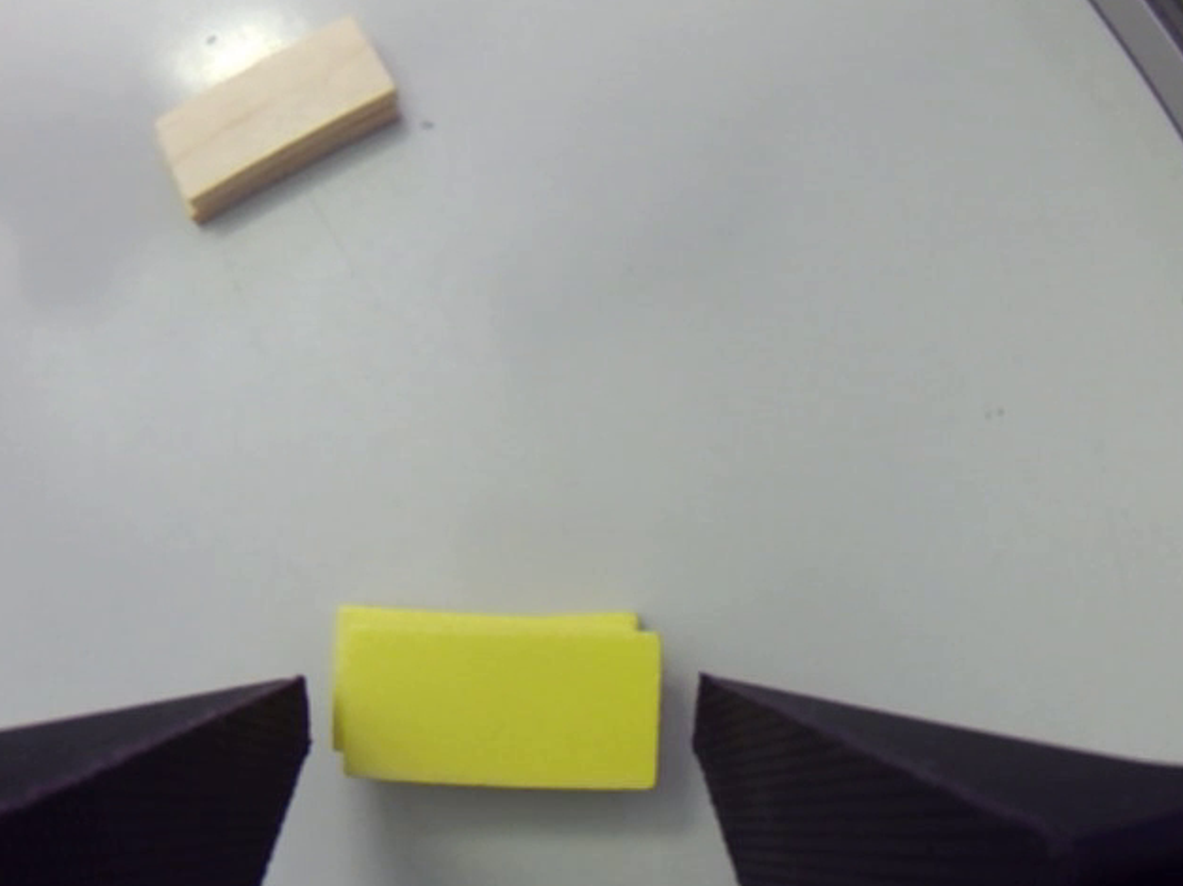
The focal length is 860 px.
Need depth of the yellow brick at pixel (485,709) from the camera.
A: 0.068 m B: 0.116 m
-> B
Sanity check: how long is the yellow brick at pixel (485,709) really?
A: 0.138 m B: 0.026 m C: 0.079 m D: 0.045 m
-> D
